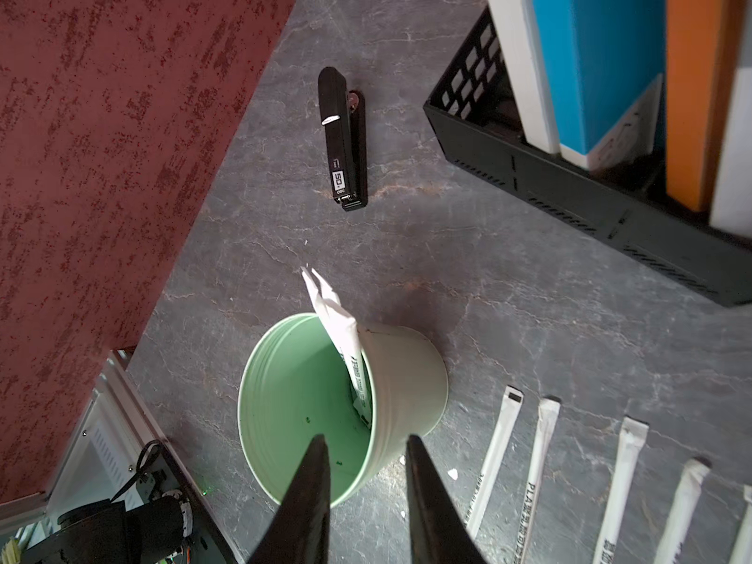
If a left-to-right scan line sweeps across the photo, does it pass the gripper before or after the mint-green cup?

after

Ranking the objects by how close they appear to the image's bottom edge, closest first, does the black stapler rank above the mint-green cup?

no

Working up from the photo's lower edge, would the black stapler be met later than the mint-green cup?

yes

